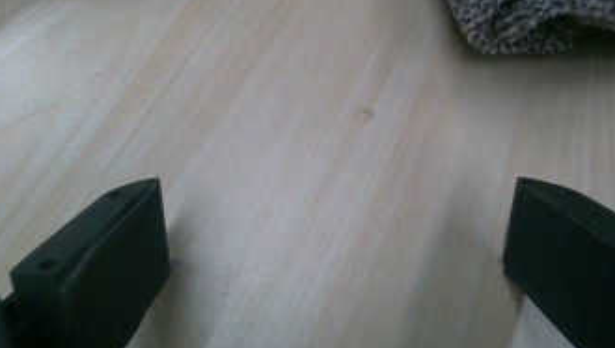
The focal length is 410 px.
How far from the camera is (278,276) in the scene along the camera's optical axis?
100 mm

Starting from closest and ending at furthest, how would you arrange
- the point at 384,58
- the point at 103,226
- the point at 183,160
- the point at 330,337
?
the point at 103,226, the point at 330,337, the point at 183,160, the point at 384,58

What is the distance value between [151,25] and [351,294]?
112 millimetres

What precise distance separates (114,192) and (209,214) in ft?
0.102

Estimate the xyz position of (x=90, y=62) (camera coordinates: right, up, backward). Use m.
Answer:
(-0.071, 0.037, -0.130)

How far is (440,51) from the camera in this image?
13.8cm

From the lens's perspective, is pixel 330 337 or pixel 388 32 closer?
pixel 330 337

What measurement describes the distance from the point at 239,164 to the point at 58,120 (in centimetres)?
5.7

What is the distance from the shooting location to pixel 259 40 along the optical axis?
0.451 feet

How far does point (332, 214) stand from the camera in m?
0.108

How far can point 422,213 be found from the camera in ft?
0.358

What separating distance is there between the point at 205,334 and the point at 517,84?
12.0 centimetres

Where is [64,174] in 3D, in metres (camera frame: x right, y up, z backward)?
(-0.068, 0.000, -0.110)

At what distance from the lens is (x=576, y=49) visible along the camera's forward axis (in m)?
0.141

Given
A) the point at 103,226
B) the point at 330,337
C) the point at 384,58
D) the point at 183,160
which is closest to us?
the point at 103,226

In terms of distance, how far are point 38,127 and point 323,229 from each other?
9.0 centimetres

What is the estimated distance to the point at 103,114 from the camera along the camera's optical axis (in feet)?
0.395

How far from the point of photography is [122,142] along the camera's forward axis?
4.57 inches

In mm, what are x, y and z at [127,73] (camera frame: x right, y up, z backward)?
(-58, 32, -128)

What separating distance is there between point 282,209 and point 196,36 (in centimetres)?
7.1

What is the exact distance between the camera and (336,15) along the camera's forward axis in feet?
0.474

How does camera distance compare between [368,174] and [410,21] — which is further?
[410,21]

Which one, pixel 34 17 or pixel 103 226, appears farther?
pixel 34 17
